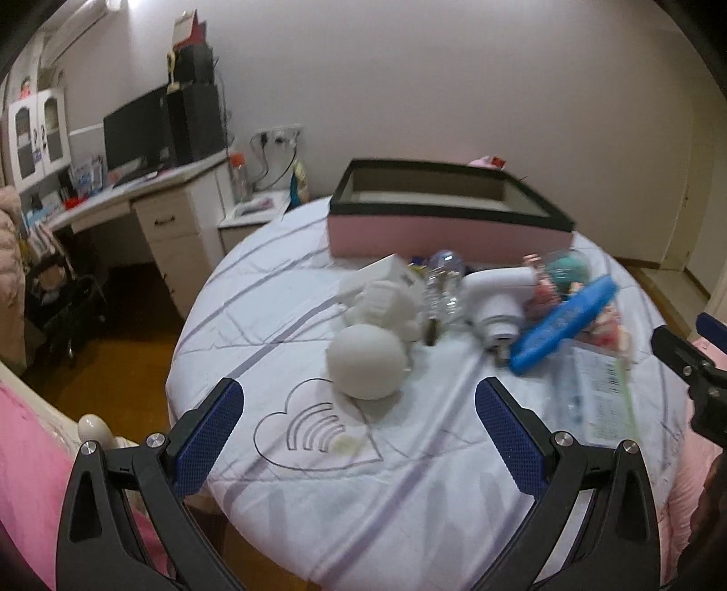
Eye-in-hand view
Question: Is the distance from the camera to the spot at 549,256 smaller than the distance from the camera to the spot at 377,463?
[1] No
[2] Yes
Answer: 1

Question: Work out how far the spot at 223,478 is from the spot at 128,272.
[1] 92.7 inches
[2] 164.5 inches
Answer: 1

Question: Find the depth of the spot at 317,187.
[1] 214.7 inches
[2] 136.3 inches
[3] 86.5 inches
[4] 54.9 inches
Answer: 4

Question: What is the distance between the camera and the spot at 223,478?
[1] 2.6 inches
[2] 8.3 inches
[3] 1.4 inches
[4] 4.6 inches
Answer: 4

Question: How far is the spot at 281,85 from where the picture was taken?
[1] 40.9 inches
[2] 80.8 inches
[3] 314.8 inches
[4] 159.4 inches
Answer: 1

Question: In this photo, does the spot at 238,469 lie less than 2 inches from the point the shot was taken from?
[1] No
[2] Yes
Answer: 1

